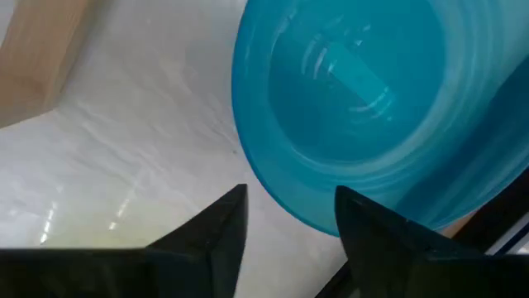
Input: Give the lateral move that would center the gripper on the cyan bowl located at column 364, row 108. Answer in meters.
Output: Right: 0.042m.
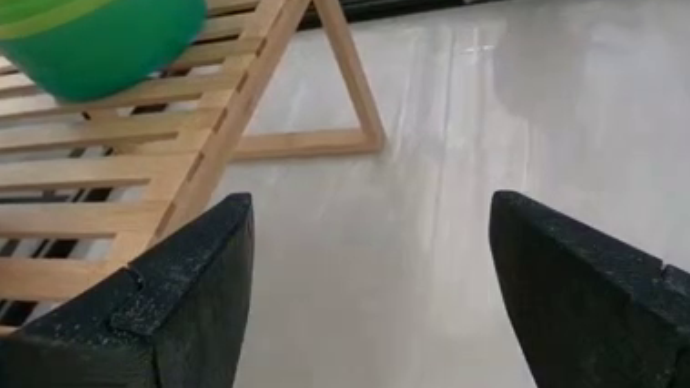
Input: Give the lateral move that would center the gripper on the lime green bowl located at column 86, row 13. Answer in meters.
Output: Left: 0.118m.
